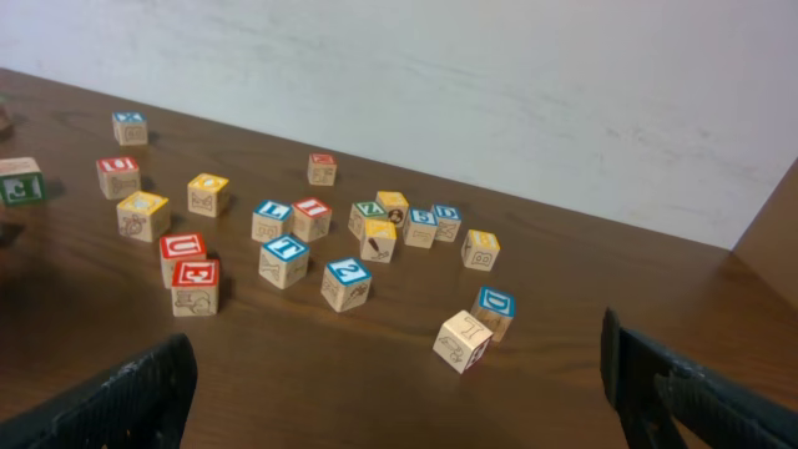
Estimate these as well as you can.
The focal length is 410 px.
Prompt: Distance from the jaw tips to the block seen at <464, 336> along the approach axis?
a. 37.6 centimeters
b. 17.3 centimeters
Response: b

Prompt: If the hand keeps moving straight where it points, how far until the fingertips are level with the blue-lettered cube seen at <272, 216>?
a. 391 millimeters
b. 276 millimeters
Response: b

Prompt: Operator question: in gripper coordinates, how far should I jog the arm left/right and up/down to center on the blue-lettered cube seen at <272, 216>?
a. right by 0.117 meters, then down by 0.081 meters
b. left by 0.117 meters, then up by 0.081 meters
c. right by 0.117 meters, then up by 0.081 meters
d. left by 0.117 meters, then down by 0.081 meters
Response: d

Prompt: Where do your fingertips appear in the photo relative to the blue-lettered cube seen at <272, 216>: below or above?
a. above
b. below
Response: b

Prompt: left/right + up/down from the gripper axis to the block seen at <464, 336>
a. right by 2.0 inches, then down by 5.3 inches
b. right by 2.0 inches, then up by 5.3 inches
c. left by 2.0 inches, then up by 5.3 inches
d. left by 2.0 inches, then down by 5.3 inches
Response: a

